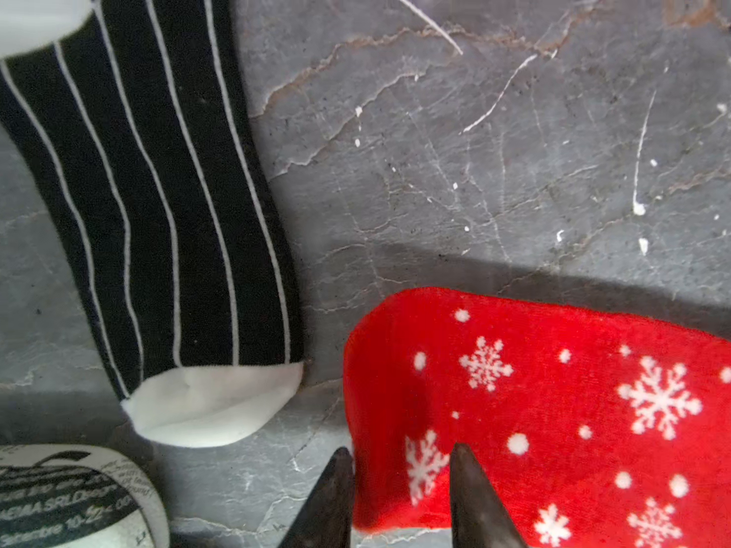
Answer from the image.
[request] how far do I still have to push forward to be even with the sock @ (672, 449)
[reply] 1.3 cm
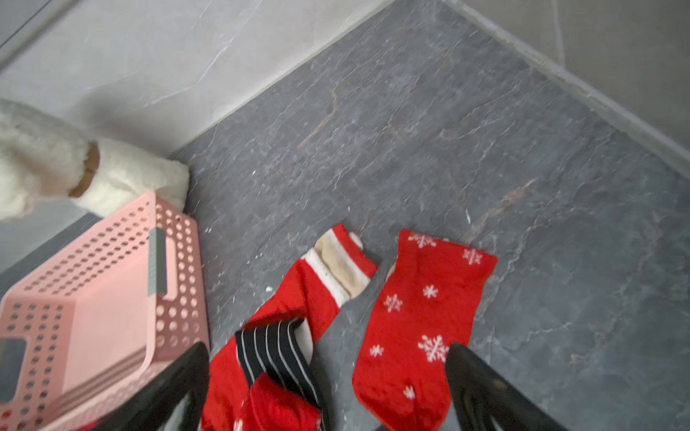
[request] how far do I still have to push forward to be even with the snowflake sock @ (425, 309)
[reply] 9.2 cm
